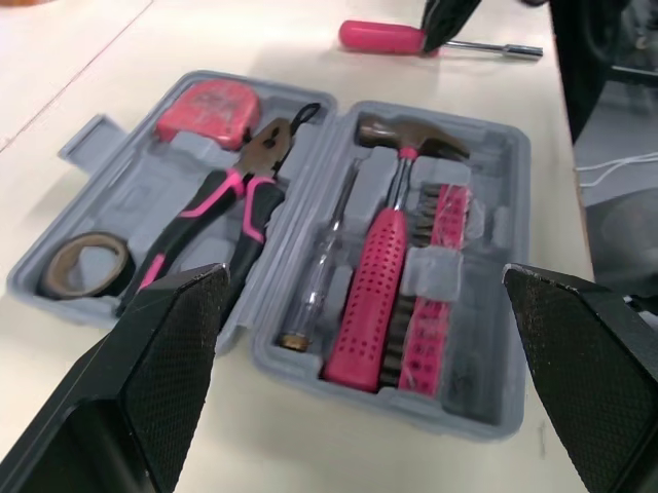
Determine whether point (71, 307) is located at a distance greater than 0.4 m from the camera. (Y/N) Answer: N
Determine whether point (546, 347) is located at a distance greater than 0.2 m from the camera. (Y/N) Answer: N
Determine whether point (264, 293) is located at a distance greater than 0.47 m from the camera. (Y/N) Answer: N
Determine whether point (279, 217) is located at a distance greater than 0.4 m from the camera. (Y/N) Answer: N
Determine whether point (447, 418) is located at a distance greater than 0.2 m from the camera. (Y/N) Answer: N
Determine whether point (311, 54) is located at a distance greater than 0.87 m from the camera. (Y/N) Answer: N
